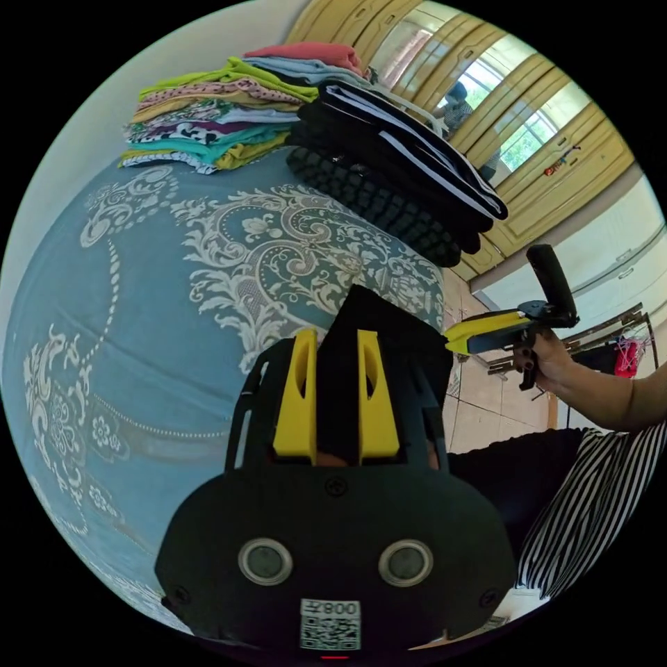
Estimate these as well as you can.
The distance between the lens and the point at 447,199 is 25.0 centimeters.
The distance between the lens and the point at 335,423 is 22.8 centimeters.
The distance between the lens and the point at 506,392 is 148.4 centimeters.
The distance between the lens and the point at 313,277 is 28.3 centimeters.
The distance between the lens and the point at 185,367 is 19.2 centimeters.
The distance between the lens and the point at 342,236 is 32.7 centimeters.
